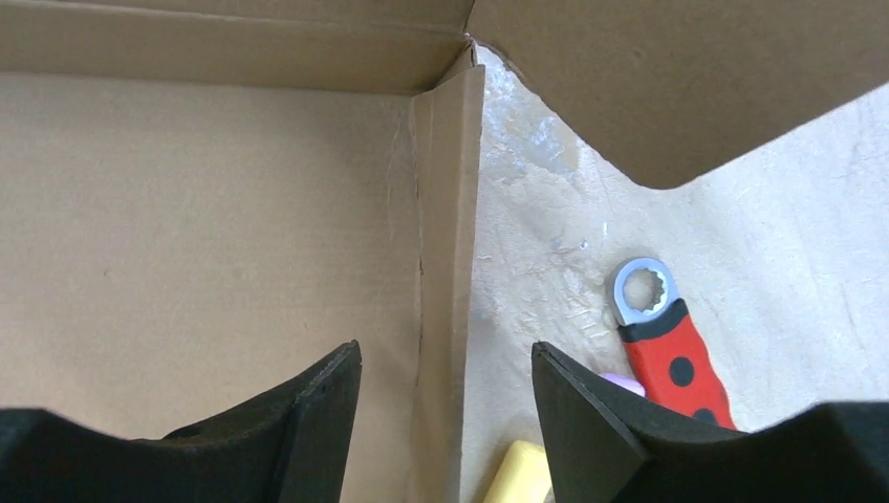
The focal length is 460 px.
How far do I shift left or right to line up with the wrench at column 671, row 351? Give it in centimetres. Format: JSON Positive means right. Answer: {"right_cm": 10.2}
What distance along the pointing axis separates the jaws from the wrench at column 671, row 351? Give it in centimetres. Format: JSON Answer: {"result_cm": 2.9}
